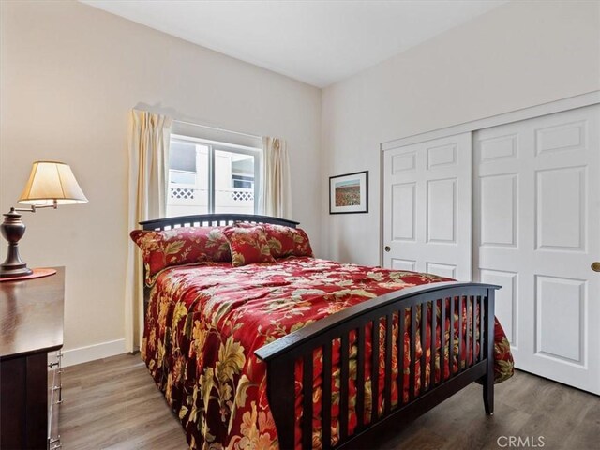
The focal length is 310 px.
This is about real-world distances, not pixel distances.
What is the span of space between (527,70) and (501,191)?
921 mm

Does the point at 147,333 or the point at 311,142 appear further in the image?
the point at 311,142

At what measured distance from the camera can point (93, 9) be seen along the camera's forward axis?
2.58 metres

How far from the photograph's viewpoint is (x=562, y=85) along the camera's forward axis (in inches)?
86.7

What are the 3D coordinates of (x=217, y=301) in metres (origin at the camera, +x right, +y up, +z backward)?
(-0.38, -0.36, -1.46)

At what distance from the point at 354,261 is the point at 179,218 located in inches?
80.2

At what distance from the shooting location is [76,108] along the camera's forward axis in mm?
2506

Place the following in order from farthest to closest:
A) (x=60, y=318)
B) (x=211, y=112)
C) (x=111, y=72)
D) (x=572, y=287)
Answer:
(x=211, y=112) → (x=111, y=72) → (x=572, y=287) → (x=60, y=318)

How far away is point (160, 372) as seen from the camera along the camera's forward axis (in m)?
2.07

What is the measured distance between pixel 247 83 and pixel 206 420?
323 centimetres

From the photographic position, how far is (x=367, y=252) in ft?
11.8

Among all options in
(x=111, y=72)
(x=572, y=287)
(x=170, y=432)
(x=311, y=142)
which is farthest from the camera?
(x=311, y=142)

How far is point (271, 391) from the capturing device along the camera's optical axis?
37.5 inches

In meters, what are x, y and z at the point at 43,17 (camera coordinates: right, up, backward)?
(-1.95, 1.58, -2.38)

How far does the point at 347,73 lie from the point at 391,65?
0.57m

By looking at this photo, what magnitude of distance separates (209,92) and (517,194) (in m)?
2.96

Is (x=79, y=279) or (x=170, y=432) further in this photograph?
(x=79, y=279)

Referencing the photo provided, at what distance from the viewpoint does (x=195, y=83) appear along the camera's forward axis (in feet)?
10.2

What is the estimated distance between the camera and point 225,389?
3.95 feet

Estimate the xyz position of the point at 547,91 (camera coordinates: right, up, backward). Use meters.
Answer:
(1.80, 0.97, -2.27)

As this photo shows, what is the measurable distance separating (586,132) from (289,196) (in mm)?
2636

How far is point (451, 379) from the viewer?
1555 millimetres

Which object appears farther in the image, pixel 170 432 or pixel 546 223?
pixel 546 223
